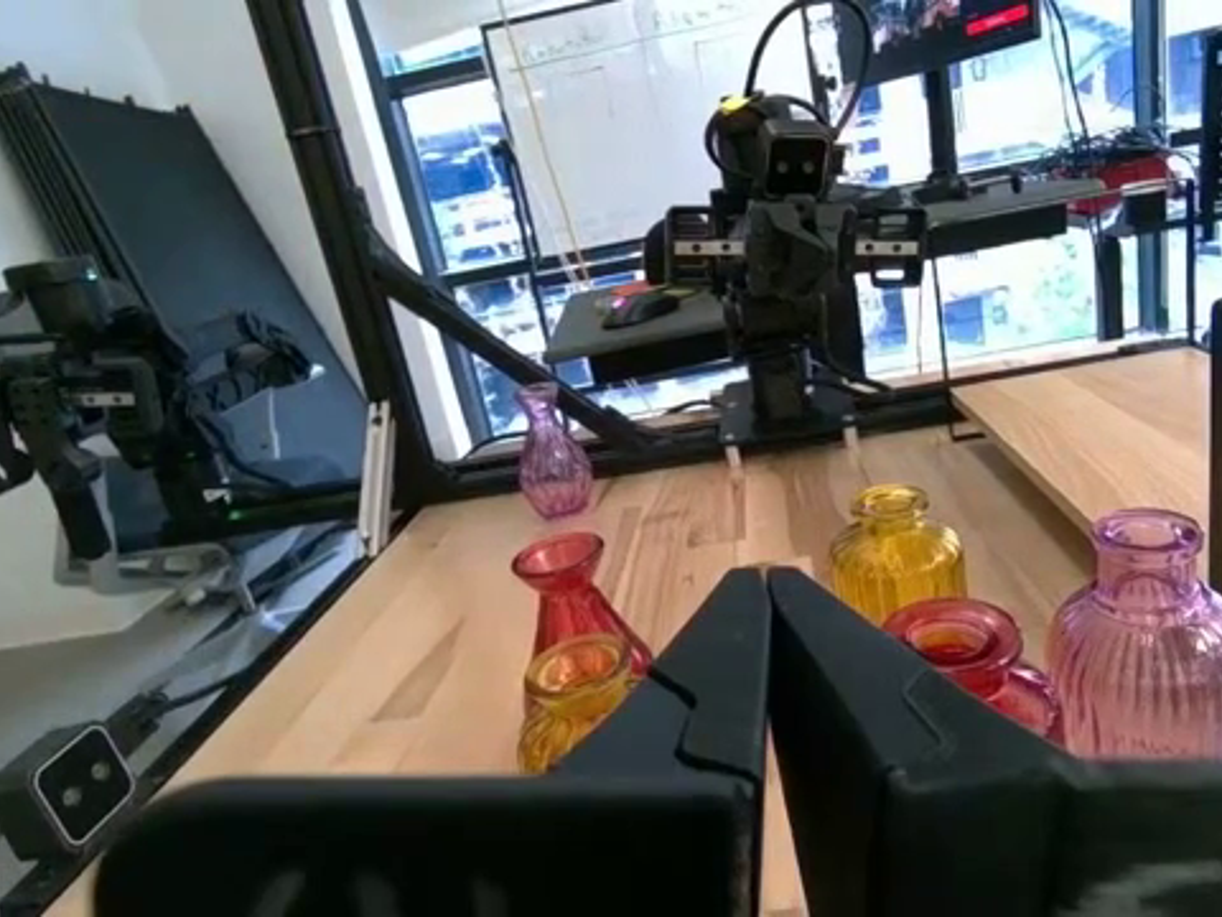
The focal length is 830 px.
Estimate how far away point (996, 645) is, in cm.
20.6
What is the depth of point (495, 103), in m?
2.807
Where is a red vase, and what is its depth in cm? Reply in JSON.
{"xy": [963, 635], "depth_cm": 21.1}
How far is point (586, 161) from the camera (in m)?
2.732
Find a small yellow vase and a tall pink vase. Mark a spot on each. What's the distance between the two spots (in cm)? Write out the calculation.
Small yellow vase: pixel (894, 551), depth ~ 36.1 cm
Tall pink vase: pixel (1149, 648), depth ~ 23.9 cm
Offset across the image ~ 4.7 cm
Depth offset = 36.1 - 23.9 = 12.2 cm
Total distance = sqrt(offset across the image**2 + depth offset**2) = sqrt(4.7**2 + 12.2**2) = 13.1 cm
